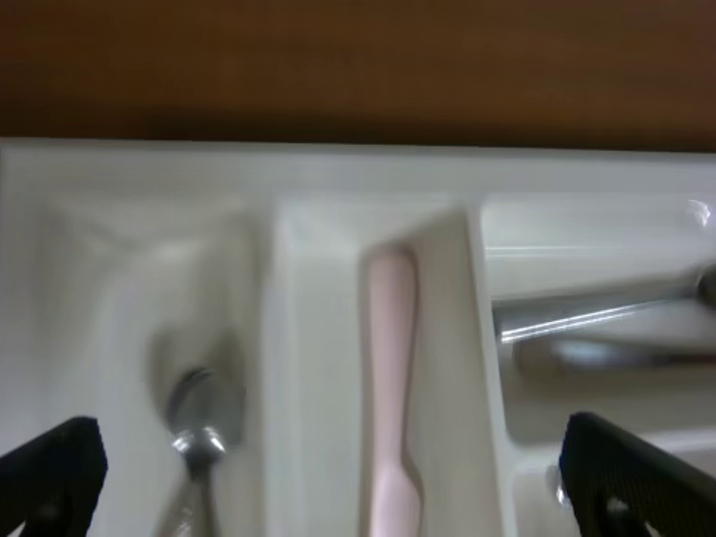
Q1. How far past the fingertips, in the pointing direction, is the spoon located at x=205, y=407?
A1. Along the tool axis, the spoon located at x=205, y=407 sits beyond the tool tip by 2.8 inches.

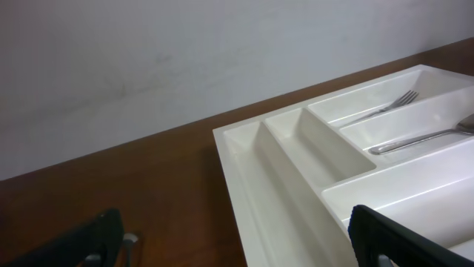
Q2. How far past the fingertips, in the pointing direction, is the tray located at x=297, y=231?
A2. Along the tool axis, the tray located at x=297, y=231 sits beyond the tool tip by 5.2 inches.

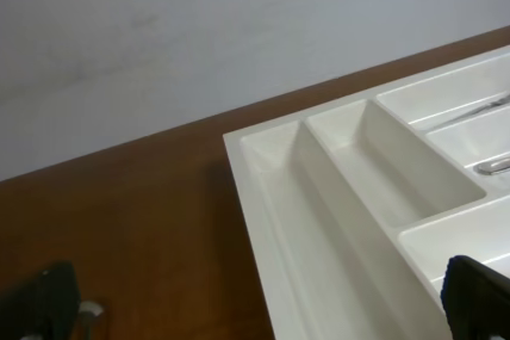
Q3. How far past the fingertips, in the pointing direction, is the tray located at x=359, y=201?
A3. Along the tool axis, the tray located at x=359, y=201 sits beyond the tool tip by 6.8 inches.

